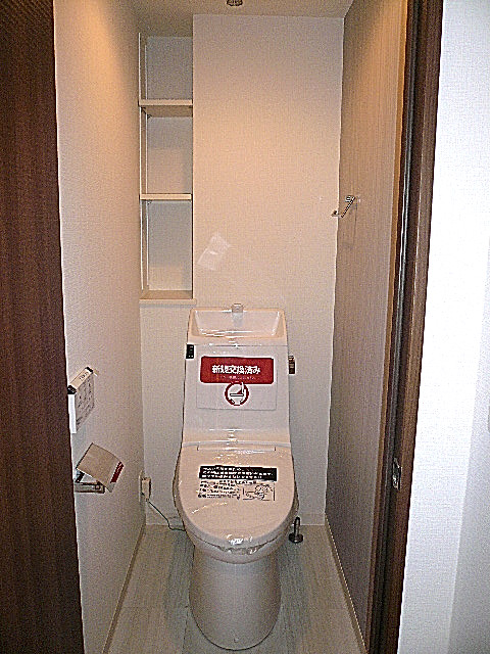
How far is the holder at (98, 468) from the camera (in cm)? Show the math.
Opposite edges: (101, 446), (75, 492)
True size: about 13.6 cm
Size in the image = sqrt((101 - 75)^2 + (492 - 446)^2) = 53 px
Focal length: about 530 px
Distance from the camera = focal length * true size / size in the image = 530 * 13.6 / 53 = 136.0 cm
